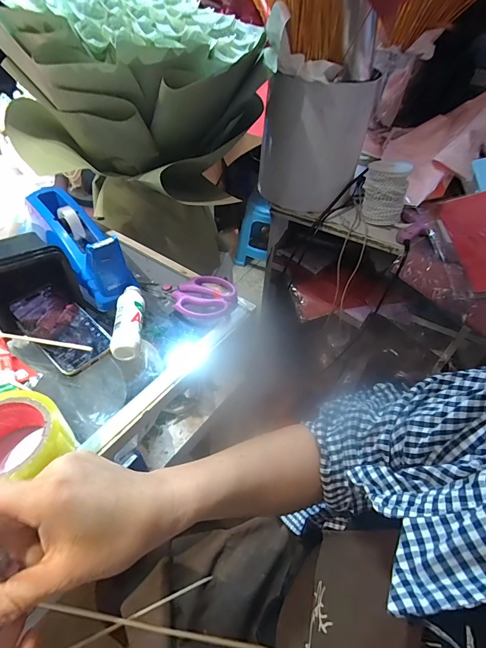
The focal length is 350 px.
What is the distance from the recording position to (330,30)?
0.65m

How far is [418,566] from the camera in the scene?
0.646 feet

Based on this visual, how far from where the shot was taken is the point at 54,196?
0.56 meters

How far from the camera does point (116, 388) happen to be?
47.7 cm

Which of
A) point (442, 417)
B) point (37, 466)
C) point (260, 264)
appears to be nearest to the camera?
point (442, 417)

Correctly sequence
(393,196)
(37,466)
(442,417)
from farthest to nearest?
(393,196)
(37,466)
(442,417)

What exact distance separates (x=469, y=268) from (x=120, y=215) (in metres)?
0.73

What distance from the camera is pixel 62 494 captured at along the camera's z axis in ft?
0.64

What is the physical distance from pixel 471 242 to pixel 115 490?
0.80 m

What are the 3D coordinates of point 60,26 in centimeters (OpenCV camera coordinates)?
(-24.1, -39.2, 46.1)

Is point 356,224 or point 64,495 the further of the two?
point 356,224

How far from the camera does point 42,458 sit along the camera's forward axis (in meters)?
0.32

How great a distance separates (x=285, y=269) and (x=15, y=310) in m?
0.66

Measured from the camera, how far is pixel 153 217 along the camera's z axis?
2.473ft

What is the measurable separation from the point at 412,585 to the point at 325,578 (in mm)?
114

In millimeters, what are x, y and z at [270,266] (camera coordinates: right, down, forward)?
(78, -163, 993)

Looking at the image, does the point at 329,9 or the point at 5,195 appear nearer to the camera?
the point at 329,9

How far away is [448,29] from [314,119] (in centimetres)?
55.9

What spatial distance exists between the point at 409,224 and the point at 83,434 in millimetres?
752

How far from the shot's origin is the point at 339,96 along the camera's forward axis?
2.196ft

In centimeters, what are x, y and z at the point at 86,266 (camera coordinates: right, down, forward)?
(-22.3, -8.3, 49.8)

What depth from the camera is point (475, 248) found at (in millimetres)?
720
